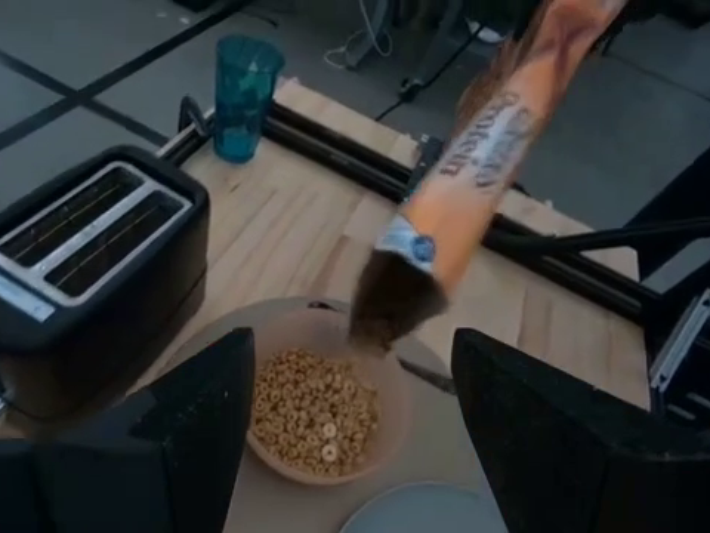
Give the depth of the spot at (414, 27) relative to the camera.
335.9 cm
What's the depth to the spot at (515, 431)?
8.2 cm
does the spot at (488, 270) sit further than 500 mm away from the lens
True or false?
True
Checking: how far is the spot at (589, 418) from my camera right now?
6.8 cm
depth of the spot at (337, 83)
259.7 cm
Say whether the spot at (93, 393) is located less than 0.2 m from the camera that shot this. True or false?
False
